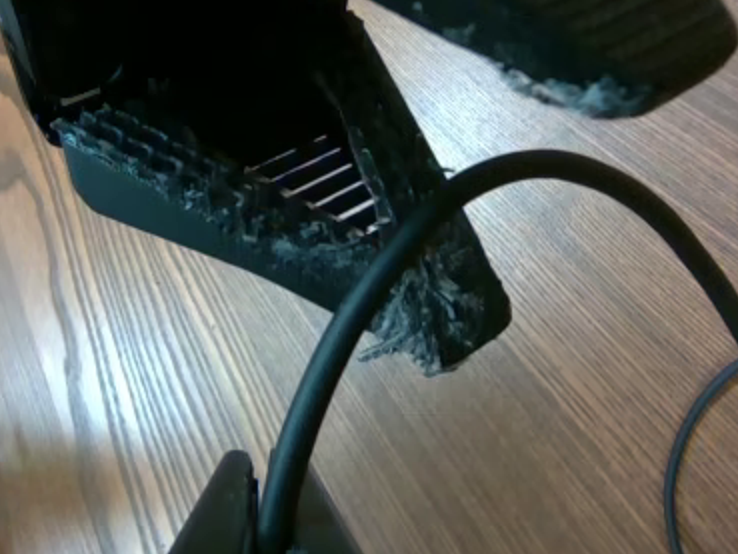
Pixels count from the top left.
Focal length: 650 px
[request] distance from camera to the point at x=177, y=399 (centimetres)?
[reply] 39.7 centimetres
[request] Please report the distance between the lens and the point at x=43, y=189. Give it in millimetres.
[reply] 509 millimetres
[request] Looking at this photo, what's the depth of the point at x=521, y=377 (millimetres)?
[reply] 338 millimetres
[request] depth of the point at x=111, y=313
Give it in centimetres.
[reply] 43.9 centimetres
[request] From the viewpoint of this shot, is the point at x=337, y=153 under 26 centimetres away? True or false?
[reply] true
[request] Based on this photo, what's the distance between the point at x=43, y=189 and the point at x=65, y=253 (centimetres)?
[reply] 7.5 centimetres
